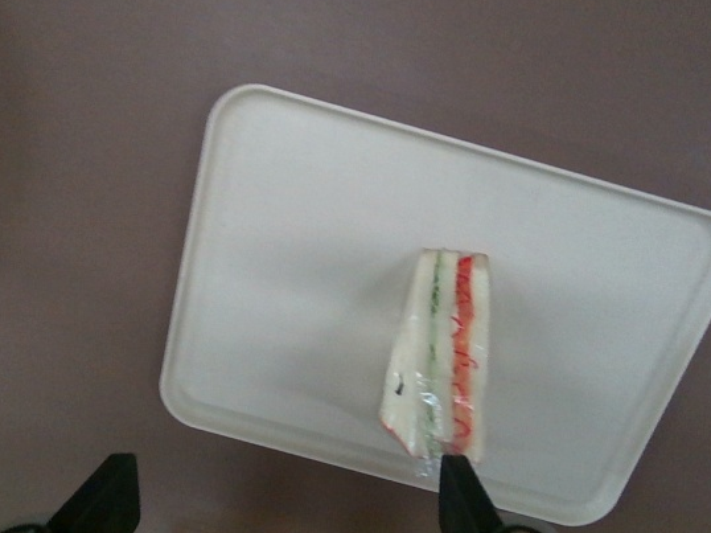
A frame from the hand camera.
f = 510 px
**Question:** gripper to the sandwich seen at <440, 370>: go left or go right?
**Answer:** Right

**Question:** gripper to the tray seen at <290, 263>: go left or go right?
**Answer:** Left

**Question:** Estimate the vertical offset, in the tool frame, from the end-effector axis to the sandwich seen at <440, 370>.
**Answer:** 0.029 metres down

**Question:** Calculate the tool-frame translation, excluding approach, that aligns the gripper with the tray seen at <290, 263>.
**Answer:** 0.017 metres left; 0.040 metres up

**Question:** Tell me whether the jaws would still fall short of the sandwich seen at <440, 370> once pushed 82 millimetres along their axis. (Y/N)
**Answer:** Y

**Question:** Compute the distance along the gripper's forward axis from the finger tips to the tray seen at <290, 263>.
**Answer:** 0.224 metres

